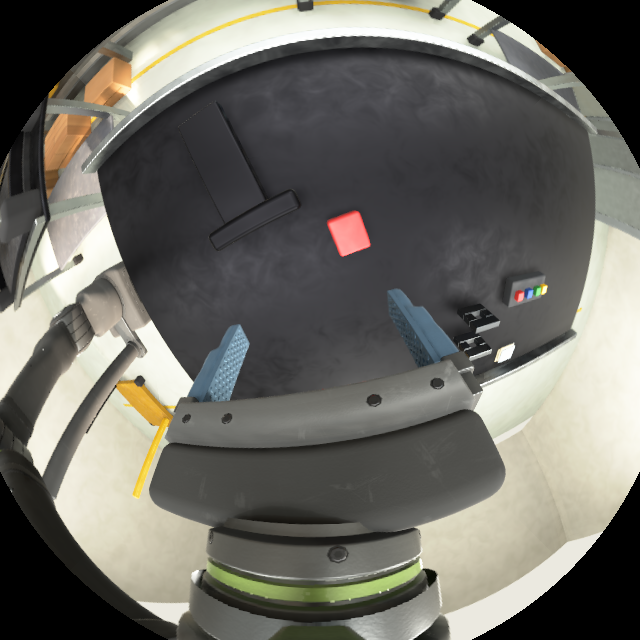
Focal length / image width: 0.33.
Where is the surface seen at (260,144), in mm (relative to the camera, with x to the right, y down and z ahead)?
(-106, -313, 280)

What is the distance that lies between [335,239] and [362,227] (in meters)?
0.05

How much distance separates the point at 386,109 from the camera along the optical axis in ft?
0.79

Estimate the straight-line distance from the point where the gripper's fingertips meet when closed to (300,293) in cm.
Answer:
29.2

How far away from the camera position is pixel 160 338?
1.54 meters

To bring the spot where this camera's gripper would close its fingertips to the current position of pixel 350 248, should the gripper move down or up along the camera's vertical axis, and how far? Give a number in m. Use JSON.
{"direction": "up", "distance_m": 0.126}

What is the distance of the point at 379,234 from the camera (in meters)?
0.38

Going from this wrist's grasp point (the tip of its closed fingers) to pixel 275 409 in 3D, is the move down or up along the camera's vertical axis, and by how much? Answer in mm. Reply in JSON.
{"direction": "down", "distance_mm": 30}

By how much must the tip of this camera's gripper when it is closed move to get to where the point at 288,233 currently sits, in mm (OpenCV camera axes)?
(-54, -161, 219)

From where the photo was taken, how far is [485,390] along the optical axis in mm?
2081

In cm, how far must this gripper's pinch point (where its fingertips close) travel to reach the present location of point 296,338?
35.1

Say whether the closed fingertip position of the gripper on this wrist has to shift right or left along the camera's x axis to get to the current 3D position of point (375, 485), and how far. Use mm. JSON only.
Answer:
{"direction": "right", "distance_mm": 18}

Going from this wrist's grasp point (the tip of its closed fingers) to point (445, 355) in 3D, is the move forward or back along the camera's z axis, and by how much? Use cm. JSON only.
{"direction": "back", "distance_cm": 7.4}

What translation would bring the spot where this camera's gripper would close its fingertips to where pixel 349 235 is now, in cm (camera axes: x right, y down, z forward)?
(5.6, -14.6, 19.5)

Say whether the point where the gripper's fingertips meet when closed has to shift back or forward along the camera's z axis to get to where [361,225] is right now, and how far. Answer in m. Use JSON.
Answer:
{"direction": "forward", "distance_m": 0.186}

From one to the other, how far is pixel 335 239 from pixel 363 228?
0.175ft

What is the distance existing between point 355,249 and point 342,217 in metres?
0.06

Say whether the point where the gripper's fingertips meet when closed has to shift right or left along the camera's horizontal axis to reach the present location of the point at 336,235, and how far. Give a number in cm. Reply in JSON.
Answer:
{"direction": "right", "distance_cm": 3.4}

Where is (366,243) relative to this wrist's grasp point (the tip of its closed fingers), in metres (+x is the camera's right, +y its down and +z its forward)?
(0.088, -0.135, 0.203)

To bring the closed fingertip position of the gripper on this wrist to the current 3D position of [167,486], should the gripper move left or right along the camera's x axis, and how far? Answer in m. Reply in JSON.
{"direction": "left", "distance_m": 0.044}
